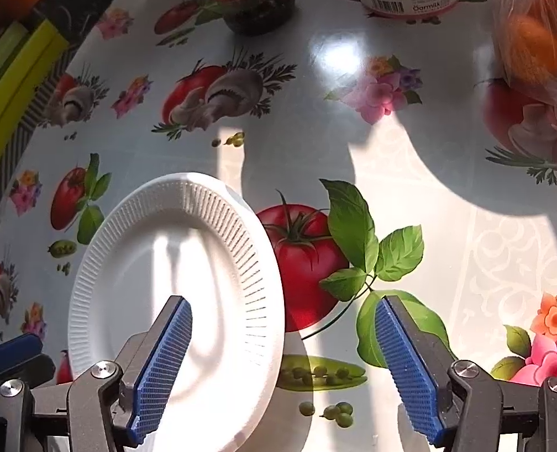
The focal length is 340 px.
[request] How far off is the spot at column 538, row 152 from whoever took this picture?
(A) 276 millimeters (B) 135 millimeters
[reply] (B)
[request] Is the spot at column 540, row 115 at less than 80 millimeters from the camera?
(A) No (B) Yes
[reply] (A)
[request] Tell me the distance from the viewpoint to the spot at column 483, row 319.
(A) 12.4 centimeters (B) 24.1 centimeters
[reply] (A)
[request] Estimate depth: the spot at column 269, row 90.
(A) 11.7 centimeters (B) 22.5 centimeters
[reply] (B)
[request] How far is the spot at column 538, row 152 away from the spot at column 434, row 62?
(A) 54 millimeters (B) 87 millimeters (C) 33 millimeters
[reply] (B)
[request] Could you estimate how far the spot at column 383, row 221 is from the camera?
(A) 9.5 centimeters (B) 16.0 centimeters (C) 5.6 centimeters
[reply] (B)
